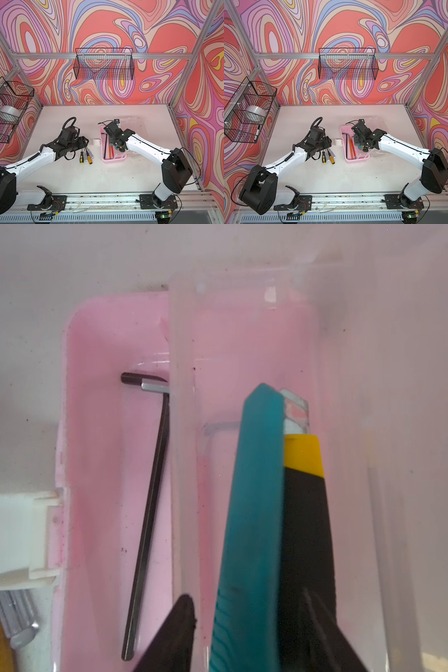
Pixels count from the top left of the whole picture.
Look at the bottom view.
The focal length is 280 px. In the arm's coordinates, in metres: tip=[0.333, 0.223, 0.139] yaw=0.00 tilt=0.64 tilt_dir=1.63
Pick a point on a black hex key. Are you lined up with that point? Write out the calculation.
Black hex key: at (149, 512)
Going straight down, the gripper lands at: (240, 603)
Gap right in the picture ≈ -0.076 m
Gap up in the picture ≈ 0.026 m
Picture right, in the arm's axes = (cos(yaw), sin(yaw)) = (cos(0.00), sin(0.00)) = (1.000, 0.000)
Picture up, in the arm's axes = (-sin(yaw), cos(yaw)) = (0.000, 1.000)
Move = gap right * picture right + gap up * picture up = -0.076 * (1.000, 0.000) + 0.026 * (0.000, 1.000) = (-0.076, 0.026) m
Target = tip + move = (0.333, 0.223) + (-0.076, 0.026) = (0.257, 0.249) m
Length of the move = sqrt((-0.076)^2 + 0.026^2) = 0.080 m
Lined up (within 0.02 m)? 0.080 >= 0.02, so no
